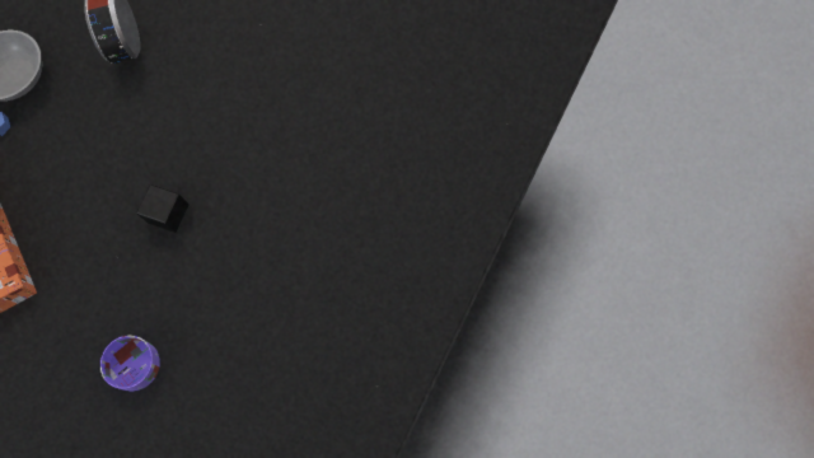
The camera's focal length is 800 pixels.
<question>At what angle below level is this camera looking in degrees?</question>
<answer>71</answer>
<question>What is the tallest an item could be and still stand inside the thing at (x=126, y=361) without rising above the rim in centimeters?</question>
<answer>2</answer>
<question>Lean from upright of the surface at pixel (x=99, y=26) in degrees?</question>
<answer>56</answer>
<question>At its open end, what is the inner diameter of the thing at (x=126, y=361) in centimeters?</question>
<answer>5</answer>
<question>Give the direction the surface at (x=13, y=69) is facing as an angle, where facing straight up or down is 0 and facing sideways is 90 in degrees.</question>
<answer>0</answer>
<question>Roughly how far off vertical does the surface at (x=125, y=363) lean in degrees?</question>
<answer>90</answer>
